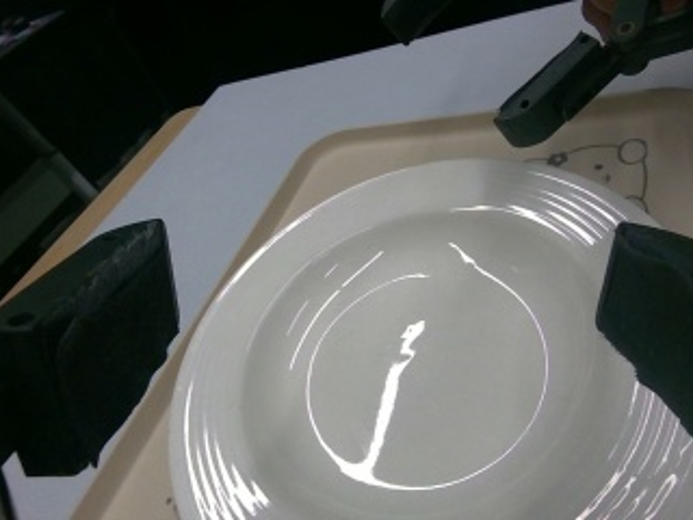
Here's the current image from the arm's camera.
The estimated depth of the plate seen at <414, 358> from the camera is 22.1 centimeters.
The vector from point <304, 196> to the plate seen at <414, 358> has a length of 17.0 centimeters.
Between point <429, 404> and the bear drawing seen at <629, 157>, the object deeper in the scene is the bear drawing seen at <629, 157>.
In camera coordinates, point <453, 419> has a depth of 19.4 centimeters.
